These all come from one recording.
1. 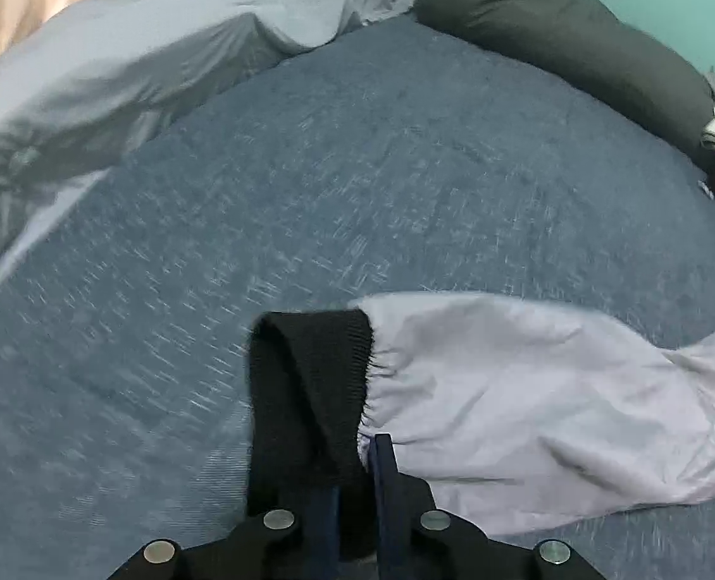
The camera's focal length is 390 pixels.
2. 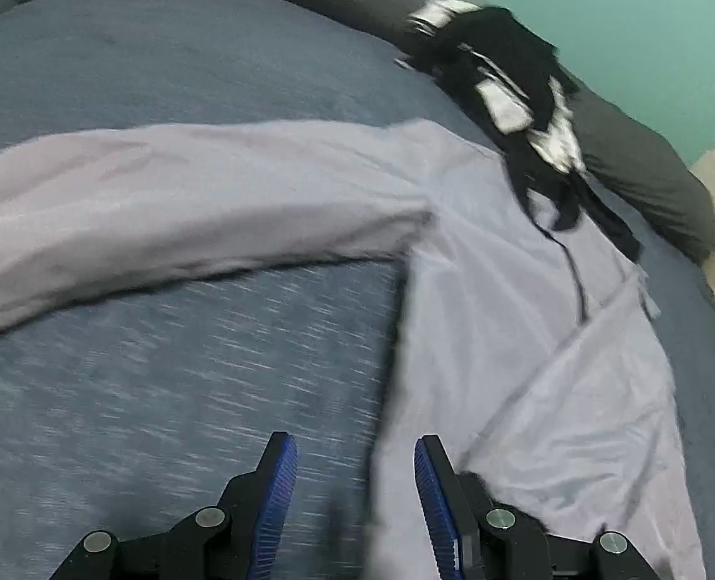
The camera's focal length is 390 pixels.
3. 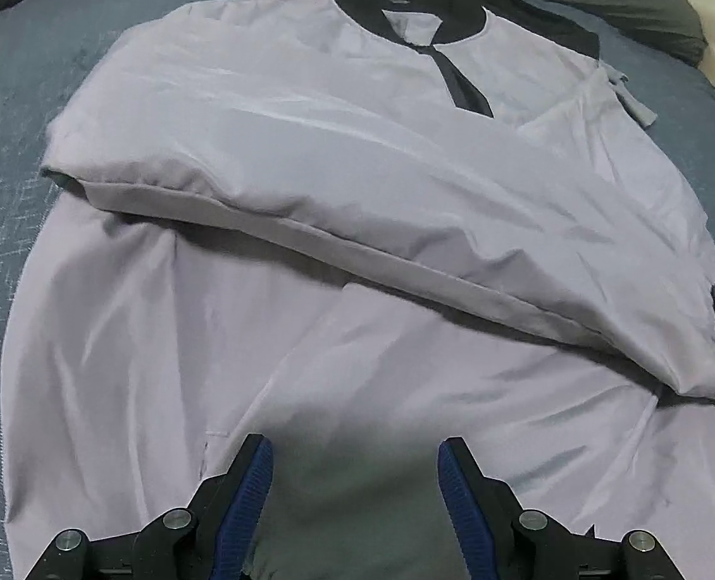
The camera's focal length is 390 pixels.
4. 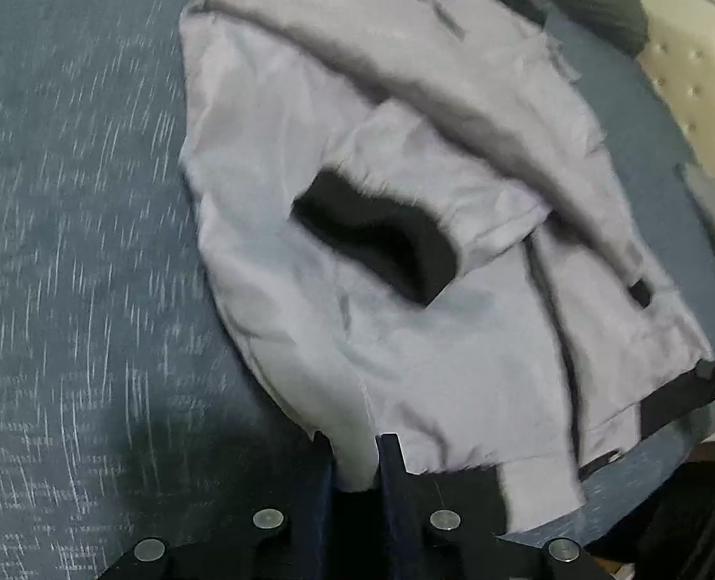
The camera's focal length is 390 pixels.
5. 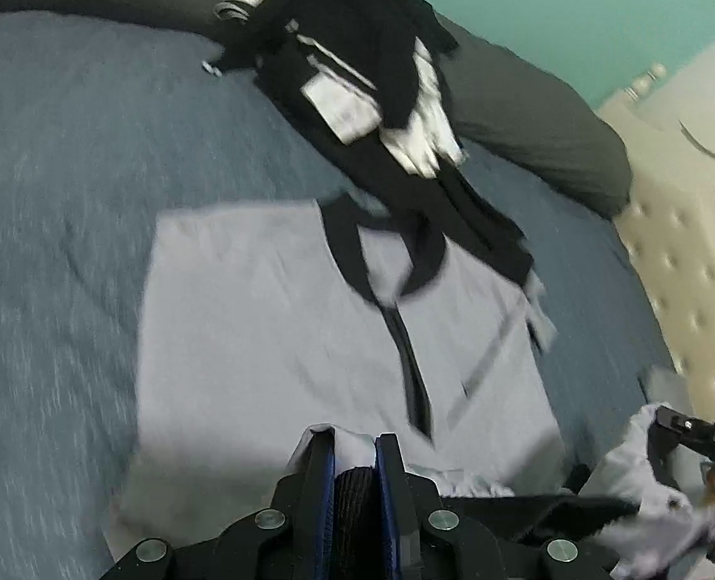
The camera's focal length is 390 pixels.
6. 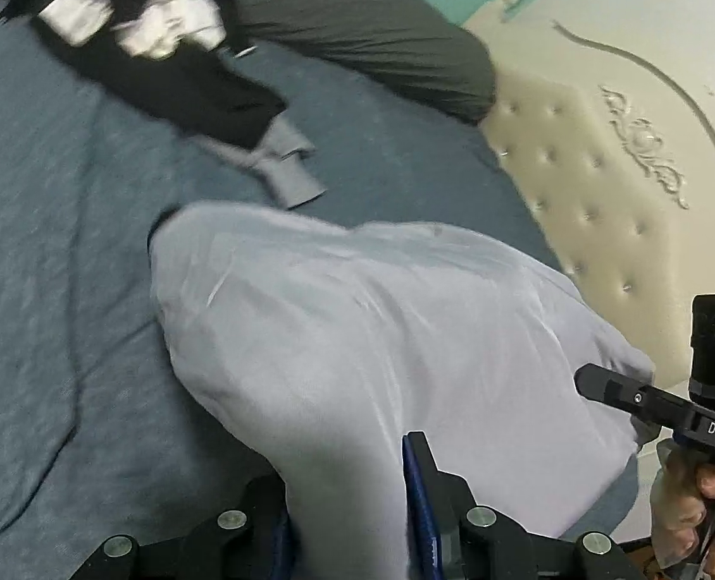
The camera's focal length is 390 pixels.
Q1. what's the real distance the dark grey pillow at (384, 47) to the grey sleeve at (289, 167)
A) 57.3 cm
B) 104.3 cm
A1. A

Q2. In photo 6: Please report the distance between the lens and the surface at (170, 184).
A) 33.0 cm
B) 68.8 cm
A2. A

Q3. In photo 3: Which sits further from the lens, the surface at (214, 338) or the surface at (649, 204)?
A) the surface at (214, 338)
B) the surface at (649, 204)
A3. B

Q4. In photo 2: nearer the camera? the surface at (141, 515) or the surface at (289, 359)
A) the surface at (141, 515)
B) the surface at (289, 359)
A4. A

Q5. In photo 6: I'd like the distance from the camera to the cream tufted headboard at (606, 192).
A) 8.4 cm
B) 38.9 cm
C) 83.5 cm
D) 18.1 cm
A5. C

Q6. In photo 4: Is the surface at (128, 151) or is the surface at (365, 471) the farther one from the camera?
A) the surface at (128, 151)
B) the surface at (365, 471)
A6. A

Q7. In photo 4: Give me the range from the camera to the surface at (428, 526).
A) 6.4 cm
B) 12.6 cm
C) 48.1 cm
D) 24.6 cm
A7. A

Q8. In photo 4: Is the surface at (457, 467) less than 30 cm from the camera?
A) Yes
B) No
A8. A

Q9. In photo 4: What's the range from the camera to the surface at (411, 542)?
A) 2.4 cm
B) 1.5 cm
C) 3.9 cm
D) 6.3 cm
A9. D

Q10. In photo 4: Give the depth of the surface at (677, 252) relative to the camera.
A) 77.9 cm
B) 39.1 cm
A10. B

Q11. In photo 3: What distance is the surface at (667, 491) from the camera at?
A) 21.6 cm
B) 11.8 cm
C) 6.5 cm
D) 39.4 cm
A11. B

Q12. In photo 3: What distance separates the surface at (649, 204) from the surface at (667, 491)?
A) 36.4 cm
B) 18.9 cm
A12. B

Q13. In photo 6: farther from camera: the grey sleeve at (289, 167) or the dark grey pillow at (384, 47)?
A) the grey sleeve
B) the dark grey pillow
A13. B

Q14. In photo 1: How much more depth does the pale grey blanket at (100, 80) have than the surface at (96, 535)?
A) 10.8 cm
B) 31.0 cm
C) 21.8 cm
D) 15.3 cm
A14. D

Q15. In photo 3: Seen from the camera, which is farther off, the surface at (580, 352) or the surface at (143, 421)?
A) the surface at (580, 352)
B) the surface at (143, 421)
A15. A

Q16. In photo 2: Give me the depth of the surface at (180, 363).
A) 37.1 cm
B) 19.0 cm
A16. B

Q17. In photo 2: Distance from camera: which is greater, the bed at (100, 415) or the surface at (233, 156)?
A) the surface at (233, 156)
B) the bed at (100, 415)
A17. A

